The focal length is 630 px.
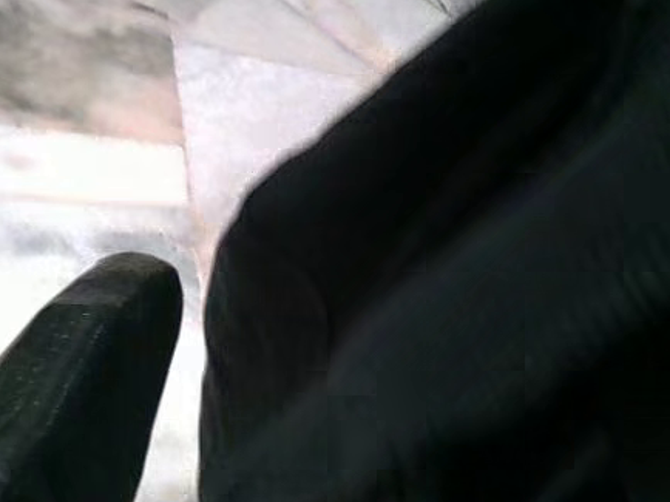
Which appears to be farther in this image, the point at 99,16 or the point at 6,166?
the point at 99,16

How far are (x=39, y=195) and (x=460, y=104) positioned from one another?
0.873 m

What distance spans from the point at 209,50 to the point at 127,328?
3.515ft

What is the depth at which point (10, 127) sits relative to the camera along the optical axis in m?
0.901

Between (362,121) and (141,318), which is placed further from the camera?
(362,121)

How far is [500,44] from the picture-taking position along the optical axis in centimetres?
9.0

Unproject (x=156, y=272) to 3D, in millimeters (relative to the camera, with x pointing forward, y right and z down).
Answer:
(98, -28, 3)

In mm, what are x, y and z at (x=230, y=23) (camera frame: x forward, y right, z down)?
(1112, -185, -403)

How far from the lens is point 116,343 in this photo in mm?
69

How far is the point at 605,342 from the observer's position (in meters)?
0.070

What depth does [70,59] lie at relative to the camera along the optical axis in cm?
98.8

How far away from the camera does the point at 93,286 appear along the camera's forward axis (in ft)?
0.270

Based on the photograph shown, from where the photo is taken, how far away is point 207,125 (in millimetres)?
984

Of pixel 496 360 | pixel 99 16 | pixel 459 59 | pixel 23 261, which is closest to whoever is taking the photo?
pixel 496 360

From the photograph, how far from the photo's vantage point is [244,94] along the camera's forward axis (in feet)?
3.390

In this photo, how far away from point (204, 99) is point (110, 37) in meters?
0.195

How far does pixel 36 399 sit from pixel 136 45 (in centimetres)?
107.9
